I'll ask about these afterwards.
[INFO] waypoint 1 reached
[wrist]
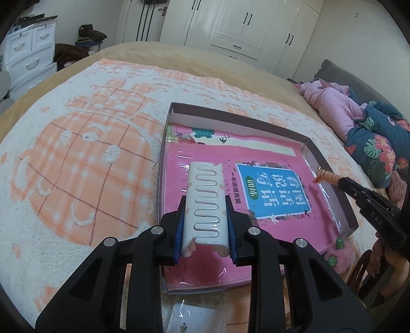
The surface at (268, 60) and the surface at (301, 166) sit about 267 centimetres from each other.
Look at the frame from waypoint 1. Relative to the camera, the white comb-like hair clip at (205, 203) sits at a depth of 10 centimetres.
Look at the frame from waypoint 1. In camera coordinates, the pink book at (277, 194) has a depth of 20 centimetres.
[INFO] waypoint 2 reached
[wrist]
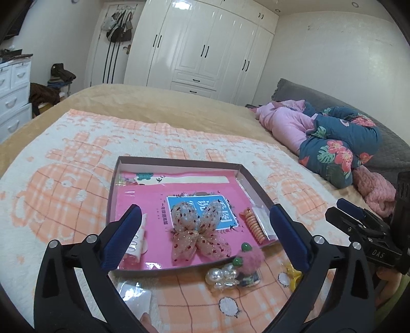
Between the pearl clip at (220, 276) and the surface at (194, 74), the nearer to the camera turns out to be the pearl clip at (220, 276).
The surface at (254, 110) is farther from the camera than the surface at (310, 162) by 109 centimetres.
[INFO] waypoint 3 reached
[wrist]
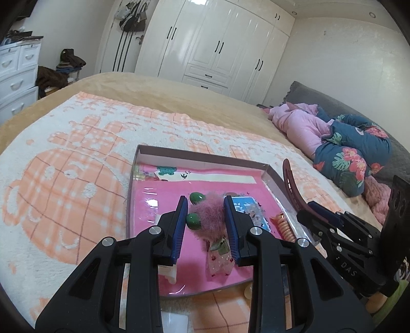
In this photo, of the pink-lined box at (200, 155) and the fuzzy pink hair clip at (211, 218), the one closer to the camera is the fuzzy pink hair clip.
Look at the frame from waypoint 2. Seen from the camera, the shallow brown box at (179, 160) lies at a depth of 35 centimetres.
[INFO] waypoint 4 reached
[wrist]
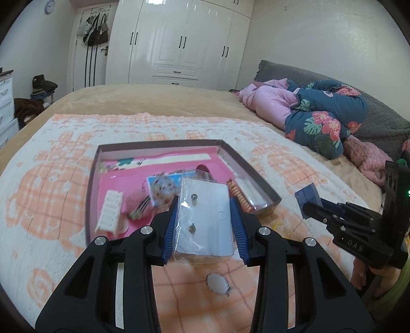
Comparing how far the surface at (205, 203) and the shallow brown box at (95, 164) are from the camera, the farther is the shallow brown box at (95, 164).
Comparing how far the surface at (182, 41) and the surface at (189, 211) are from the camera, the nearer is the surface at (189, 211).
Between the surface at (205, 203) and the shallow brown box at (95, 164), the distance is 24 centimetres.
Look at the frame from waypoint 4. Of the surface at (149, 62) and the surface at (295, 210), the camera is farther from the surface at (149, 62).
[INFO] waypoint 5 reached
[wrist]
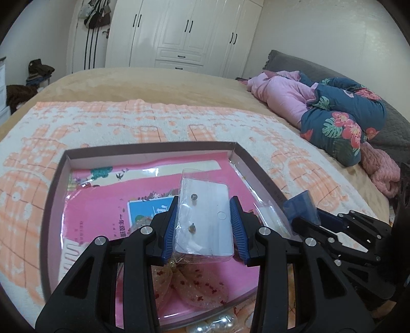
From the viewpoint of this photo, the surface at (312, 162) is 41 centimetres away.
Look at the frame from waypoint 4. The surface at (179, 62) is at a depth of 222 centimetres.
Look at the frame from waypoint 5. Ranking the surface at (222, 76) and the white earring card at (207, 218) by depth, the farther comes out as the surface at (222, 76).
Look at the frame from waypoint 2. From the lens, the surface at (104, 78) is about 230 centimetres away.
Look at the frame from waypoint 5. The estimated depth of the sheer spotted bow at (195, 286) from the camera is 11 centimetres.
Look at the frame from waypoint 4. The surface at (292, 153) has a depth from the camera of 54 centimetres.
